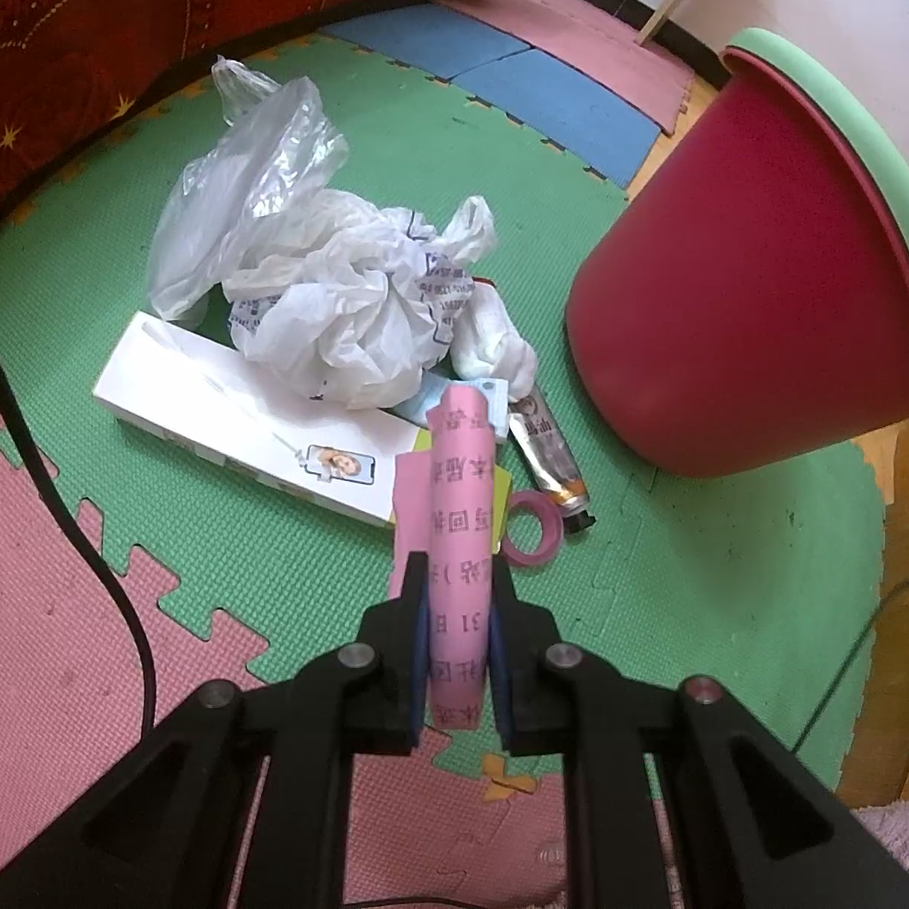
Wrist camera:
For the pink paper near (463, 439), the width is 0.5 inches.
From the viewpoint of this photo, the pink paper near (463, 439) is 3.9 inches away.
